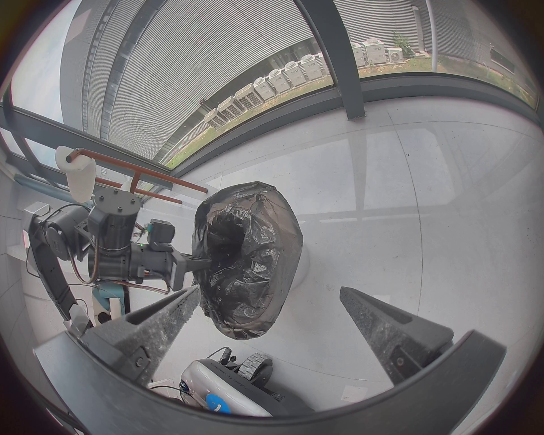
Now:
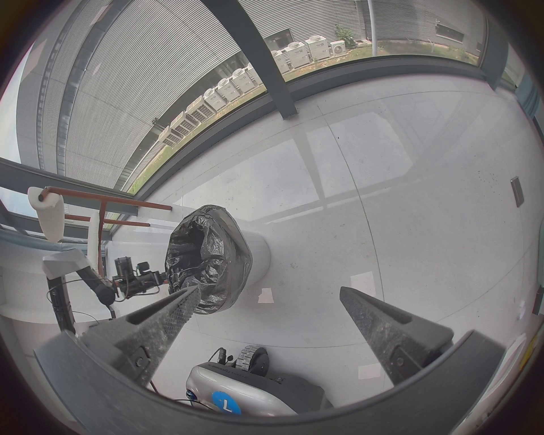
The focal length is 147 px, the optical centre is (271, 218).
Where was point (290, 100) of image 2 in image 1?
[362, 100]
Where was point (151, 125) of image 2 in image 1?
[198, 105]
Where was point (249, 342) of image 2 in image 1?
[257, 349]
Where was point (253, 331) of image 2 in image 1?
[265, 340]
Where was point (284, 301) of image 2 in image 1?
[308, 321]
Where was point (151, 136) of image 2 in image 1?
[197, 116]
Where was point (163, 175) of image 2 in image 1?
[205, 156]
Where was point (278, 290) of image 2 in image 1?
[305, 309]
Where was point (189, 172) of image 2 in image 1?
[233, 157]
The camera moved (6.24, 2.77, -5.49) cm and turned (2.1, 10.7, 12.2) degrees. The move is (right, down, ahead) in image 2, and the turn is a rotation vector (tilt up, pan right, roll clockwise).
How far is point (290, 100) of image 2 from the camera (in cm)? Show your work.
Match in image 1: (362, 100)
Lens distortion: too large to triangulate
Depth ≈ 44.1 cm
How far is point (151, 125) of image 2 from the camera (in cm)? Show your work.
Match in image 1: (198, 105)
Lens distortion: too large to triangulate
Depth ≈ 50.4 cm
